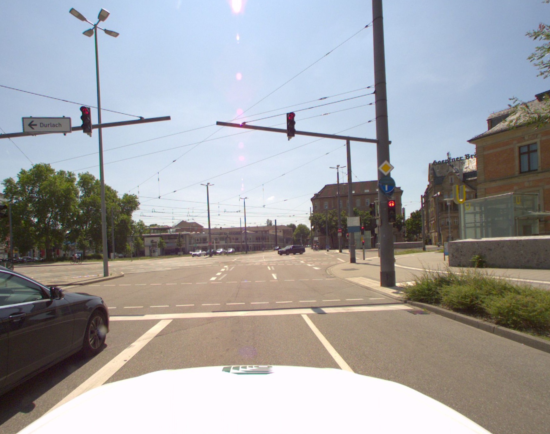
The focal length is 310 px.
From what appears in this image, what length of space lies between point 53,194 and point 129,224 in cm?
2106

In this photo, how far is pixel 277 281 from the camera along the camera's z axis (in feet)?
47.1

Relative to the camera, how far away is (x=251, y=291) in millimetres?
10811

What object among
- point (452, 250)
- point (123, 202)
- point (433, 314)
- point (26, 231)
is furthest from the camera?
point (123, 202)

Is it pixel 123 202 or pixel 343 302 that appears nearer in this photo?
pixel 343 302

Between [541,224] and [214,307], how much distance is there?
31638mm

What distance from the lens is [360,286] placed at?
1225 cm

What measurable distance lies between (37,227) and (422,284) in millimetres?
76303

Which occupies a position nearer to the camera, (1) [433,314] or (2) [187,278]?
(1) [433,314]

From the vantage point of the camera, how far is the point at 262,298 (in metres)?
9.33

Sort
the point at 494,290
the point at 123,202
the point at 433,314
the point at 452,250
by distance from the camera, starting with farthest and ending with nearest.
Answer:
the point at 123,202 > the point at 452,250 > the point at 433,314 > the point at 494,290

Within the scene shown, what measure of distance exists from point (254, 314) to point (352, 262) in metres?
20.3

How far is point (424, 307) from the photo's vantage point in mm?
7740

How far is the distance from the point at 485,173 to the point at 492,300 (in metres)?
30.9

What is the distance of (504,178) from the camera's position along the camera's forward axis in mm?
30997

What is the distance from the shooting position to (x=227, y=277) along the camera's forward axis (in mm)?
16337

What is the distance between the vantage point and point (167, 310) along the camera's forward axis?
24.3ft

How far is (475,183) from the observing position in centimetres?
3300

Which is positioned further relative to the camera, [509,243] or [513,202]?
[513,202]

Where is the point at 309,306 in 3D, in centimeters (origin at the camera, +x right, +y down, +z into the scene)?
(86, 234, 809)

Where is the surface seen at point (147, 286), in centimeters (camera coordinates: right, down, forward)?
(-566, 299, 1281)

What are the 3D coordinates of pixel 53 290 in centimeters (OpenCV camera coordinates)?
(-265, 86, 335)

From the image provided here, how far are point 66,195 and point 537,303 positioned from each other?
222 feet
